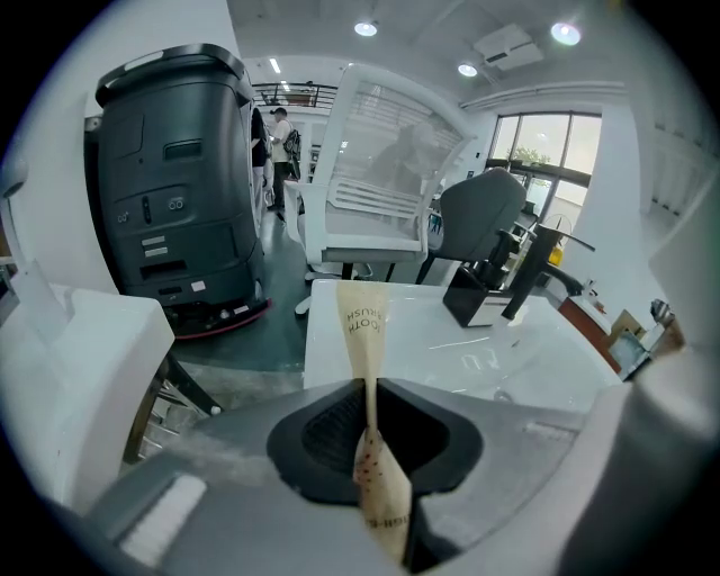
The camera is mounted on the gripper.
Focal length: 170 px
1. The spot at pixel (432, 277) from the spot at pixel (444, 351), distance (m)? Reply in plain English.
The spot at pixel (432, 277) and the spot at pixel (444, 351) sit about 1.452 metres from each other.
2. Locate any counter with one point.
(438, 327)
